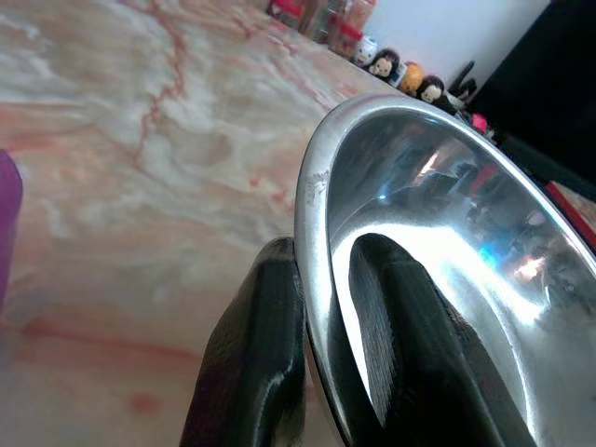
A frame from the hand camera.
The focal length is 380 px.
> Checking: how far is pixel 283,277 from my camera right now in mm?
71 mm
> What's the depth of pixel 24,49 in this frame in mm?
310 mm
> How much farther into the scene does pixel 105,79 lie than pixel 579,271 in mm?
167 mm
